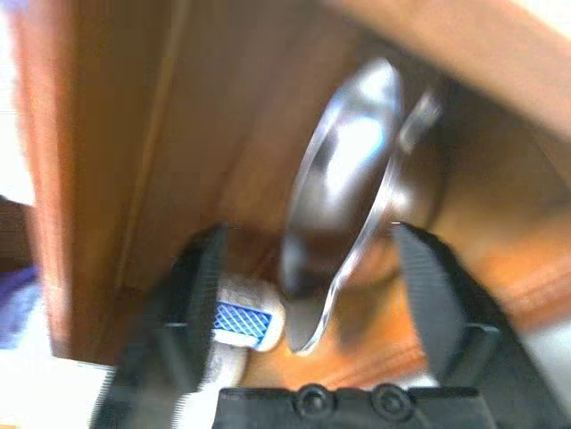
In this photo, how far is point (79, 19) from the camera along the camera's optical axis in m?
0.09

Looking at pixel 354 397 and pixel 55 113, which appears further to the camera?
pixel 55 113

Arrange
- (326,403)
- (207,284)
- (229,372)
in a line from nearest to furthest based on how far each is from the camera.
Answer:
(326,403)
(207,284)
(229,372)

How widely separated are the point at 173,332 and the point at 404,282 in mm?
72

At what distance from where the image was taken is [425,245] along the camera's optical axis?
0.10 meters

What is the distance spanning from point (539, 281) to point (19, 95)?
164mm

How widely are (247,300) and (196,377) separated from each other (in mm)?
239

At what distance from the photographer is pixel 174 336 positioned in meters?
0.07

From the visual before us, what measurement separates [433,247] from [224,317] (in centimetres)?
24.5

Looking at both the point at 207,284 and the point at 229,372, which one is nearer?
the point at 207,284

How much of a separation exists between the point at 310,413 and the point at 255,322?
0.850 ft

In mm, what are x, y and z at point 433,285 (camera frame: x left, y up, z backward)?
(-39, -18, -90)

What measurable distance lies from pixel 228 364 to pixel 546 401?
32.1 centimetres

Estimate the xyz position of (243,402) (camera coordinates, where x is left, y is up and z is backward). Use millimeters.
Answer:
(7, -34, -63)

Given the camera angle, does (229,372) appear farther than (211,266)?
Yes

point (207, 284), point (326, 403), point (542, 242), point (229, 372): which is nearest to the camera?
point (326, 403)

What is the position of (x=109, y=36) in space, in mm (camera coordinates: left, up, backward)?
(57, 59, -114)

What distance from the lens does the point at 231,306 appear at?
31.2 cm

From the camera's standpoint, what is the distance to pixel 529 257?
0.12m

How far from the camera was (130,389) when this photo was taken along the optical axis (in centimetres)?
6.5

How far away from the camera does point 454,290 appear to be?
0.08m

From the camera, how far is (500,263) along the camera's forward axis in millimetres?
127

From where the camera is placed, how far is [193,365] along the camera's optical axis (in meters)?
0.08
